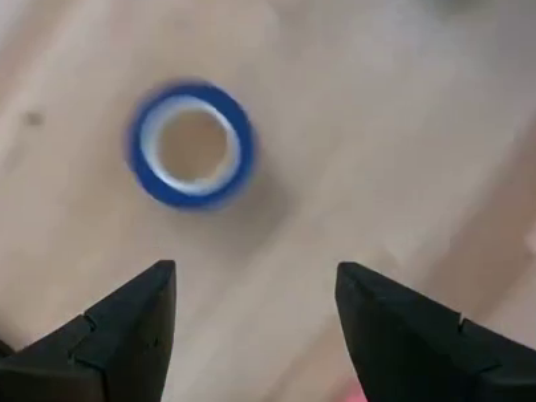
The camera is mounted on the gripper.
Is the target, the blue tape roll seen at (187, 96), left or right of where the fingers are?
The blue tape roll seen at (187, 96)? left.

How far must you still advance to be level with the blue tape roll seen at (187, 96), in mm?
Approximately 112 millimeters.

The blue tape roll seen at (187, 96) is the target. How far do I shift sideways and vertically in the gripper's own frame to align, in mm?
Move 25 millimeters left and 39 millimeters up.

